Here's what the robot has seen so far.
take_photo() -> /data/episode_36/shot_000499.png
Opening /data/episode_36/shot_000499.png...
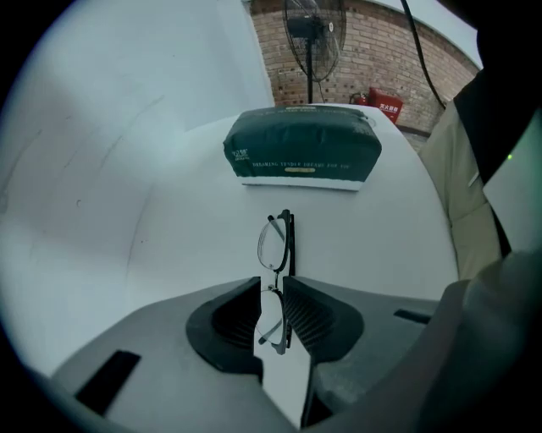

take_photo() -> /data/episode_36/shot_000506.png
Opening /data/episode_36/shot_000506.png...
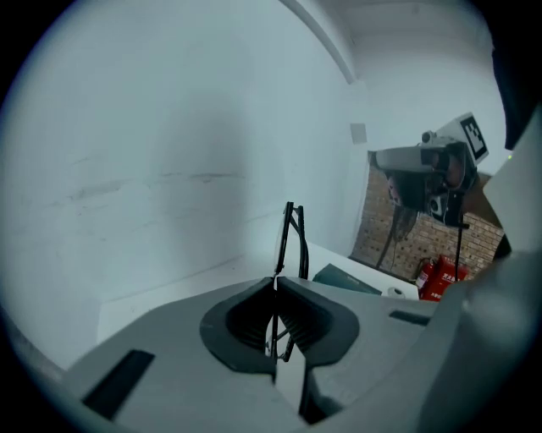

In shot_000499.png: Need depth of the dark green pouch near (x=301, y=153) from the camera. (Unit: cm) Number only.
13.3

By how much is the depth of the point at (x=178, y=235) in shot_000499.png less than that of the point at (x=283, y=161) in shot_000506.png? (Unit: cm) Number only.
31.4

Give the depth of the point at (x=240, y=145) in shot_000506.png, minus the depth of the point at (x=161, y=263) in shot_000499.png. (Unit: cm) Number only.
17.9

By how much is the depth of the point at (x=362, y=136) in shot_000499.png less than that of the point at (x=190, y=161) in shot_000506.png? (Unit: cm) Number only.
17.8

